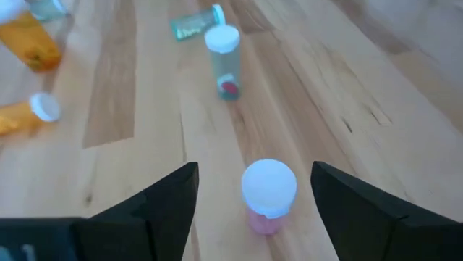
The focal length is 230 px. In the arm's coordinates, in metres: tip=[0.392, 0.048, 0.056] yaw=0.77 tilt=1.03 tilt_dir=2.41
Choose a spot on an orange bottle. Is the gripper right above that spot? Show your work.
Orange bottle: at (24, 115)
Spot straight below the gripper: (259, 218)
Offset right in the picture: about -0.207 m
Offset up in the picture: about 0.087 m
Picture right, in the arm's axes = (cos(yaw), sin(yaw)) = (cos(0.77), sin(0.77)) = (0.718, 0.696)
Picture up, in the arm's axes = (-sin(yaw), cos(yaw)) = (-0.696, 0.718)
Move = offset right * picture right + offset up * picture up = -0.207 * (0.718, 0.696) + 0.087 * (-0.696, 0.718) = (-0.209, -0.082) m
Goal = tip + move = (0.392, 0.048) + (-0.209, -0.082) = (0.183, -0.034) m
Length of the move = sqrt((-0.209)^2 + (-0.082)^2) = 0.225 m
Lined up (within 0.02 m)? 0.225 >= 0.02, so no
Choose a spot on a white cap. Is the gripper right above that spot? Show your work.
White cap: at (222, 35)
Spot straight below the gripper: (259, 218)
Offset right in the picture: about -0.021 m
Offset up in the picture: about 0.119 m
Picture right, in the arm's axes = (cos(yaw), sin(yaw)) = (cos(0.77), sin(0.77)) = (0.718, 0.696)
Picture up, in the arm's axes = (-sin(yaw), cos(yaw)) = (-0.696, 0.718)
Move = offset right * picture right + offset up * picture up = -0.021 * (0.718, 0.696) + 0.119 * (-0.696, 0.718) = (-0.098, 0.071) m
Goal = tip + move = (0.392, 0.048) + (-0.098, 0.071) = (0.294, 0.119) m
Length of the move = sqrt((-0.098)^2 + 0.071^2) = 0.121 m
Lined up (within 0.02 m)? 0.121 >= 0.02, so no
